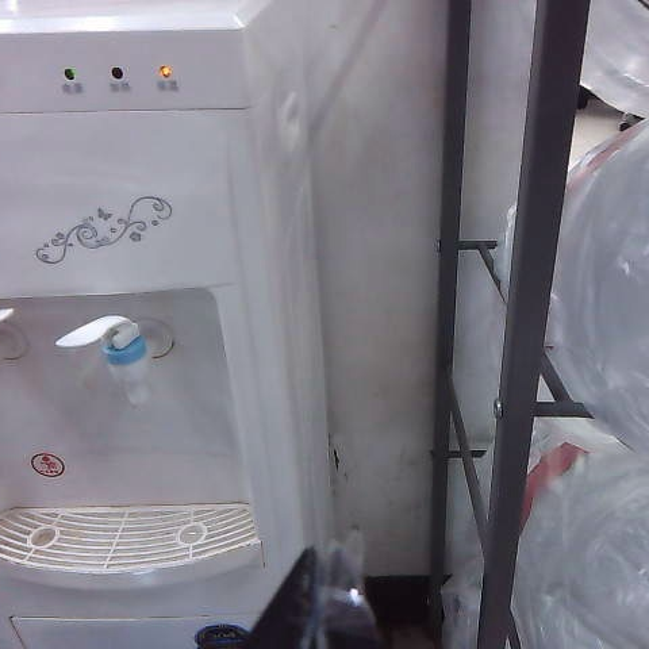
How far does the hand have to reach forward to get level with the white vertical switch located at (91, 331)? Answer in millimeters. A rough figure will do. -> 240
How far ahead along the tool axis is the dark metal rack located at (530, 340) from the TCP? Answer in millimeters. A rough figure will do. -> 234
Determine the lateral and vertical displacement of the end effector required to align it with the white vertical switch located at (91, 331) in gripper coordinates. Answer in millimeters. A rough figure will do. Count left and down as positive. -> (163, 112)
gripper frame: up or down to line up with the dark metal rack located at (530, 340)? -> down
